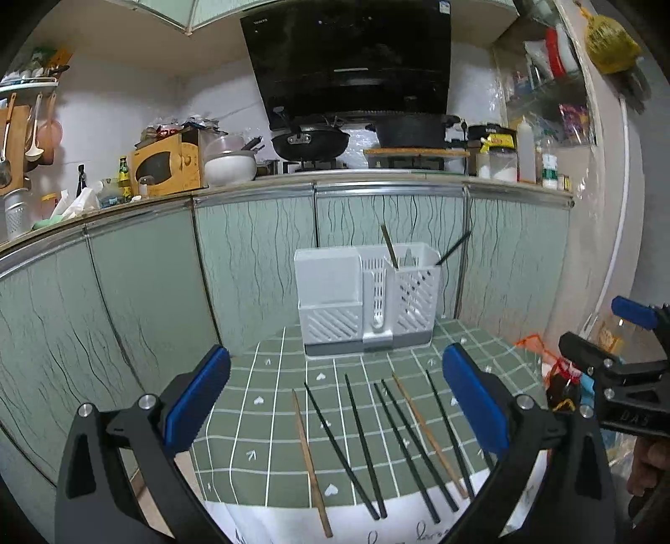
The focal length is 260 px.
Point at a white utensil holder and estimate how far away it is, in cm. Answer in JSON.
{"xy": [356, 303], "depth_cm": 41.4}
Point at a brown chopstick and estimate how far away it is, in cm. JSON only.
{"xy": [317, 495], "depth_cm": 20.7}
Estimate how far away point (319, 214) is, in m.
0.750
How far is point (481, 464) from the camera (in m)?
0.216
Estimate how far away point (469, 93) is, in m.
0.957
